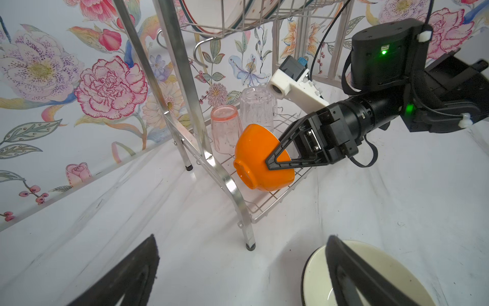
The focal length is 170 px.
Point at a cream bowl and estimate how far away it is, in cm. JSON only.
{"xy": [317, 278], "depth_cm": 21.9}
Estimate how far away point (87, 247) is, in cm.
31.1
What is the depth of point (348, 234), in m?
0.289
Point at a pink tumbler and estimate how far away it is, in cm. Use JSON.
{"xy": [226, 129], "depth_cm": 34.4}
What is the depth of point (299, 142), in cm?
24.7
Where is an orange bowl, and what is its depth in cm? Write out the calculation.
Location: (254, 153)
Edge pixels: (244, 130), (275, 190)
Size in pixels = √((275 - 244)² + (190 - 130)²) = 68 px
True size ≈ 10.1 cm
Depth = focal length × true size / size in pixels = 170 × 10.1 / 68 = 25.2 cm
